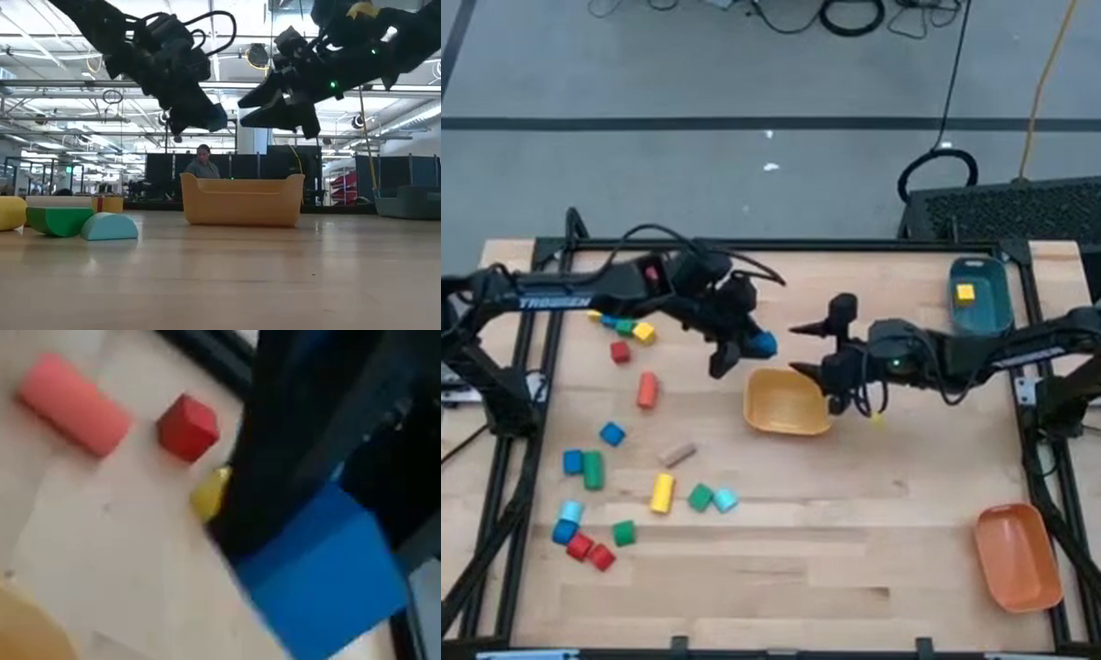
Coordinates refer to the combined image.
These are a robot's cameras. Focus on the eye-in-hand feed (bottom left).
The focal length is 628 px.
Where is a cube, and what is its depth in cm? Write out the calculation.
Pixel: (320, 579)
Edges: (264, 617), (382, 532)
Span in the image = √((382 − 264)² + (617 − 532)²) = 145 px
True span ≈ 2.9 cm
Distance = focal length × true span / span in the image = 628 × 2.9 / 145 = 12.6 cm
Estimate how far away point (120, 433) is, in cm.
35.4
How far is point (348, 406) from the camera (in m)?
0.129
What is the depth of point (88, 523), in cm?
32.9
